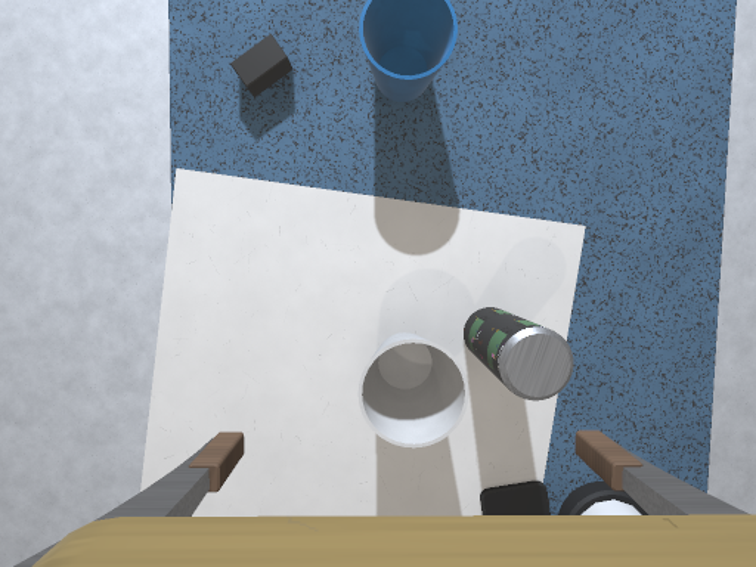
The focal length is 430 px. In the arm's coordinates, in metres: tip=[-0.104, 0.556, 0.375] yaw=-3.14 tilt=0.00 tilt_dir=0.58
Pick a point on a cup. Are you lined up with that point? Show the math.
Cup: pixel (412, 392)
Where the gripper would land: (386, 314)
Error right in the image: about 0.025 m
Error up in the image: about -0.076 m
Image right, in the arm's axes = (cos(yaw), sin(yaw)) = (cos(-3.14), sin(-3.14)) = (-1.000, -0.002)
Image up, in the arm's axes = (-sin(yaw), cos(yaw)) = (0.002, -1.000)
Move = error right * image right + error up * image up = 0.025 * (-1.000, -0.002) + (-0.076) * (0.002, -1.000) = (-0.025, 0.076) m
Target = tip + move = (-0.104, 0.556) + (-0.025, 0.076) = (-0.129, 0.632) m
Length of the move = sqrt((-0.025)^2 + 0.076^2) = 0.080 m
Lined up (within 0.02 m)? 0.080 >= 0.02, so no
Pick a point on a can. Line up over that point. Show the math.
Can: pixel (520, 353)
Where the gripper would land: (386, 314)
Error right in the image: about 0.090 m
Error up in the image: about -0.010 m
Image right, in the arm's axes = (cos(yaw), sin(yaw)) = (cos(-3.14), sin(-3.14)) = (-1.000, -0.002)
Image up, in the arm's axes = (-sin(yaw), cos(yaw)) = (0.002, -1.000)
Move = error right * image right + error up * image up = 0.090 * (-1.000, -0.002) + (-0.010) * (0.002, -1.000) = (-0.090, 0.010) m
Target = tip + move = (-0.104, 0.556) + (-0.090, 0.010) = (-0.194, 0.566) m
Length of the move = sqrt((-0.090)^2 + 0.010^2) = 0.091 m
Lined up before moving (within 0.02 m)? 0.091 >= 0.02, so no
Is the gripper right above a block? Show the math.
Block: pixel (262, 65)
Where the gripper would land: (386, 314)
Error right in the image: about -0.117 m
Error up in the image: about 0.232 m
Image right, in the arm's axes = (cos(yaw), sin(yaw)) = (cos(-3.14), sin(-3.14)) = (-1.000, -0.002)
Image up, in the arm's axes = (-sin(yaw), cos(yaw)) = (0.002, -1.000)
Move = error right * image right + error up * image up = -0.117 * (-1.000, -0.002) + 0.232 * (0.002, -1.000) = (0.117, -0.232) m
Target = tip + move = (-0.104, 0.556) + (0.117, -0.232) = (0.013, 0.324) m
Length of the move = sqrt(0.117^2 + (-0.232)^2) = 0.260 m
Lined up (within 0.02 m)? 0.260 >= 0.02, so no
